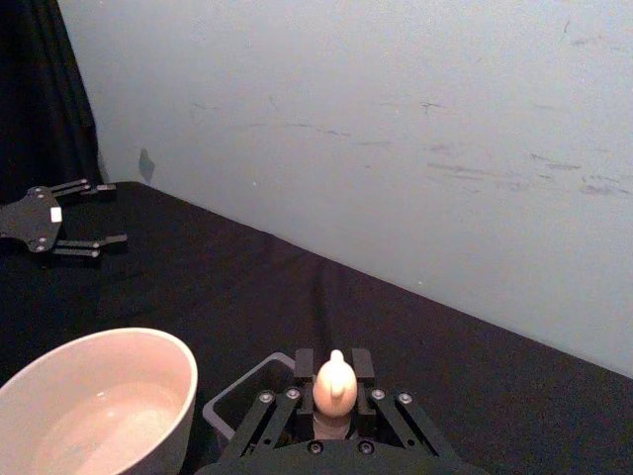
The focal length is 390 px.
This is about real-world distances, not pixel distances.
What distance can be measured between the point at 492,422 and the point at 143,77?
2.426 feet

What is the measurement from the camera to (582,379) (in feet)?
1.137

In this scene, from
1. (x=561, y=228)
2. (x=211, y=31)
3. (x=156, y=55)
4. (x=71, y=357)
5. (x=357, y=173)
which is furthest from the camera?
(x=156, y=55)

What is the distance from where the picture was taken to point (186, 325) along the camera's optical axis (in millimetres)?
427

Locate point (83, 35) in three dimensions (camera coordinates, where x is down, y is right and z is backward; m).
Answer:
(-0.412, -0.469, -0.784)

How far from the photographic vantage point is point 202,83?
60.2 cm

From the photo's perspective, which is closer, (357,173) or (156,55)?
(357,173)

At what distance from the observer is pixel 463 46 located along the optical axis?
35.1 cm

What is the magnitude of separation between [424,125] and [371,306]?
0.206m

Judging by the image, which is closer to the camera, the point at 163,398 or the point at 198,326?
the point at 163,398

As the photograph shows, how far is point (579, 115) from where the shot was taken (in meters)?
0.313

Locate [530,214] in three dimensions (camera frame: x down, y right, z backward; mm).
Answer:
(-22, 204, -365)

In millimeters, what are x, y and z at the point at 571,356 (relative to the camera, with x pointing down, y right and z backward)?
(114, 246, -370)

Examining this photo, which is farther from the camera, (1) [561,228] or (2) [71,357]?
(1) [561,228]

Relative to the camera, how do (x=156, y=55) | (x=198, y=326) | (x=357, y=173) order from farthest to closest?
(x=156, y=55)
(x=357, y=173)
(x=198, y=326)

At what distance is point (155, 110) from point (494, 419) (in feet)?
2.320

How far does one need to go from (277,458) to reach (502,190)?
352 millimetres

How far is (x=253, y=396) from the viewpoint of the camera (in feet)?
0.665

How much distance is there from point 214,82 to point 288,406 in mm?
558

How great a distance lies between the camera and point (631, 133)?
296 millimetres

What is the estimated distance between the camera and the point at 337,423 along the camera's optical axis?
14.1 centimetres

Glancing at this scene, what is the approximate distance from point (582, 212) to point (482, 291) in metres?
0.130

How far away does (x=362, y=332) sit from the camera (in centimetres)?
40.9
